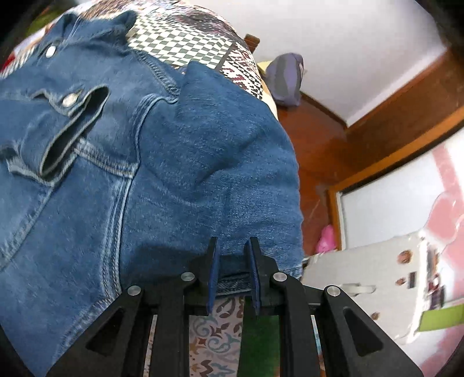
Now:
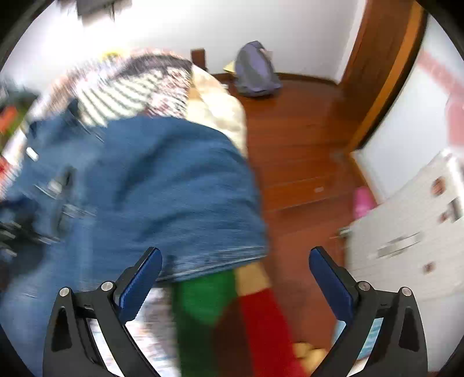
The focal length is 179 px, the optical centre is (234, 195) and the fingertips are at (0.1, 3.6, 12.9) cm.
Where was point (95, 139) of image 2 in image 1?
[147, 71]
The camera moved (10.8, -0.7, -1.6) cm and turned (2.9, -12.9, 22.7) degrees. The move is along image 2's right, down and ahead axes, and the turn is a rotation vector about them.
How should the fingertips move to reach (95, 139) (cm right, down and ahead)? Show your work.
Match in image 1: (147, 71)
Lens distortion: too large to triangulate
Depth ≈ 20.4 cm
Right of the camera ≈ -21.5 cm
Down from the camera ≈ -8.7 cm
From the fingertips = (right, down, depth) - fingertips = (-21.5, -8.7, 20.4) - (0.1, 3.6, 12.9) = (-21.6, -12.3, 7.5) cm
Between the fingers? no
